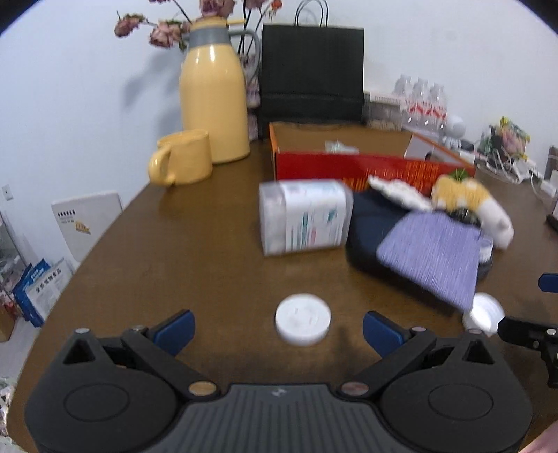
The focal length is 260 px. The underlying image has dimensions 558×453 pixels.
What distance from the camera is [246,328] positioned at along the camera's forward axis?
190 millimetres

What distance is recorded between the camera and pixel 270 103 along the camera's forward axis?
22.63 inches

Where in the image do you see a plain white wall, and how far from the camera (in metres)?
(87, 87), 0.561 metres

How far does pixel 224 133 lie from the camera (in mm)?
463

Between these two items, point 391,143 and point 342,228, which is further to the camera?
point 391,143

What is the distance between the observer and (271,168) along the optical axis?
0.463 metres

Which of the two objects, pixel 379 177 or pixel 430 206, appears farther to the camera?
pixel 379 177

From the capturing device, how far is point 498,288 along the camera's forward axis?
0.676ft

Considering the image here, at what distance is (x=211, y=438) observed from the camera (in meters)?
0.042

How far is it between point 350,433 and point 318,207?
19.7 cm

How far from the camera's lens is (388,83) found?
0.612 m

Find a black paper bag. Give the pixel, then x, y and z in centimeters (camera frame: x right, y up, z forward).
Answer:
(311, 73), at (8.0, 44.0, 52.5)

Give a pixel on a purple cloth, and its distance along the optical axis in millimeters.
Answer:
[432, 254], 212 millimeters

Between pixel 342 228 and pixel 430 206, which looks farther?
pixel 430 206

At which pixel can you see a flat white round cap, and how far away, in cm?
(302, 324), 18.1 cm

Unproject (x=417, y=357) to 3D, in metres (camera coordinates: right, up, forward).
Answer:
(0.047, -0.036, 0.074)

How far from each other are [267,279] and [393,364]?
0.167m

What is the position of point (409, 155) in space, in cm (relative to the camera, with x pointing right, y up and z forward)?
(29.7, 21.9, 51.1)

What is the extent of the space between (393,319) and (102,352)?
0.197 metres

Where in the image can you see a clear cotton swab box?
[305,216]

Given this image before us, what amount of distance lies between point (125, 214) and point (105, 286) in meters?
0.161

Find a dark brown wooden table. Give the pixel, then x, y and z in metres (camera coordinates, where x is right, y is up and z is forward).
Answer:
(181, 251), at (-0.106, 0.000, 0.267)

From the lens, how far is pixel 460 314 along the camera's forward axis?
18.6cm
